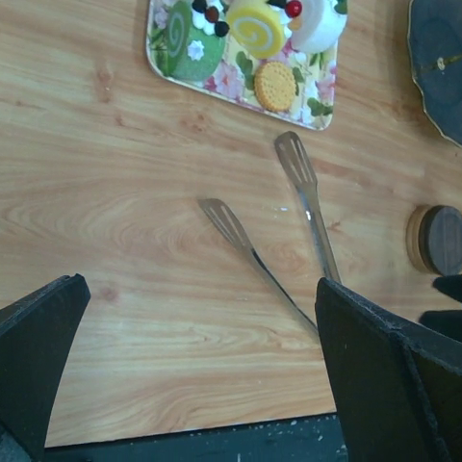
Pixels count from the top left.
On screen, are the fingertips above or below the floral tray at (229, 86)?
below
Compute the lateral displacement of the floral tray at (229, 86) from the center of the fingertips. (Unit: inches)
right 1.1
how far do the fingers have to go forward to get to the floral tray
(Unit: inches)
10.8
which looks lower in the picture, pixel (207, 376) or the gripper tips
pixel (207, 376)
